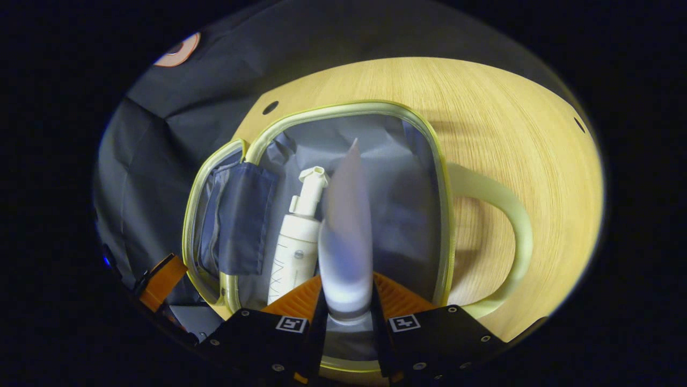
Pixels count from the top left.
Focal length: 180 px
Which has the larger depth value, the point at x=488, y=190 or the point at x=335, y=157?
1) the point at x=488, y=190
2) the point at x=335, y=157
2)
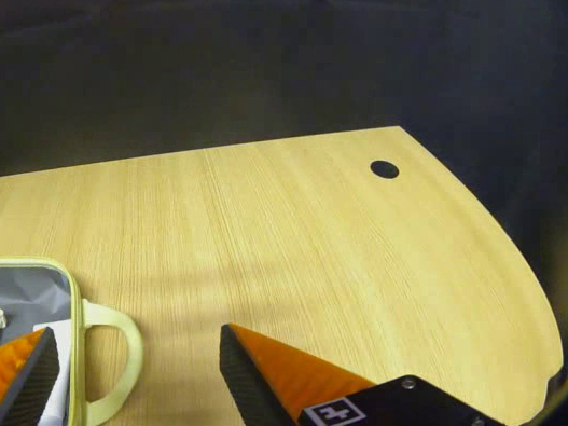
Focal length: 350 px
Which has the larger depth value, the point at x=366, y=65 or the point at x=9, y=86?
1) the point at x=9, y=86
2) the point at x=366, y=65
2)
